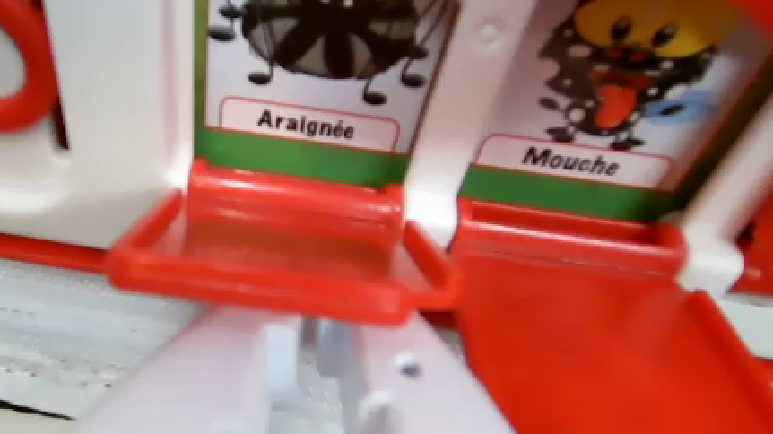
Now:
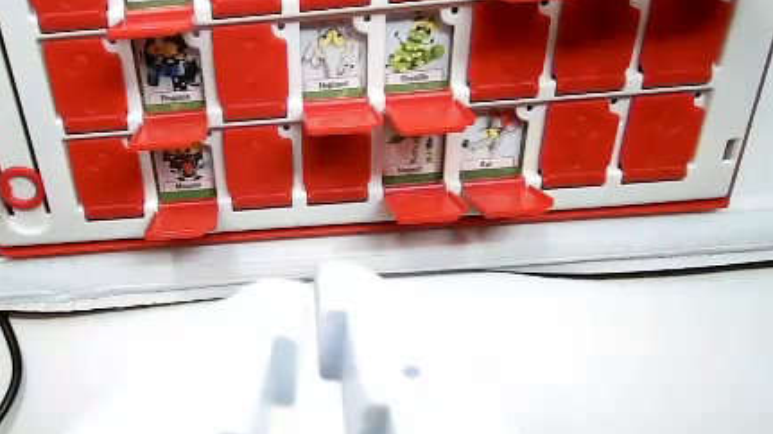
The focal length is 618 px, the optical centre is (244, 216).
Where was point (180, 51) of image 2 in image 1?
out of view
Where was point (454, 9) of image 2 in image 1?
out of view
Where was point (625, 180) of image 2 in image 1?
out of view
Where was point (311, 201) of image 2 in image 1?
out of view
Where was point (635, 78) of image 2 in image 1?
out of view
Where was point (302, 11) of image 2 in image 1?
out of view
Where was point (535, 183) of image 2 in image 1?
out of view
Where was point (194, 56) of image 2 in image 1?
out of view
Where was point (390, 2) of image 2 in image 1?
out of view
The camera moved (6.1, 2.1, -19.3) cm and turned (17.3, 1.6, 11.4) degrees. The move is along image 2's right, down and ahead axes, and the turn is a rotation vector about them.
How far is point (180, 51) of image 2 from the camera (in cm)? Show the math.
In image 1: out of view, so can't triangulate
Estimated depth ≈ 24.0 cm
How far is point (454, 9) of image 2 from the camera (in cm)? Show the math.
In image 1: out of view, so can't triangulate
Estimated depth ≈ 22.8 cm
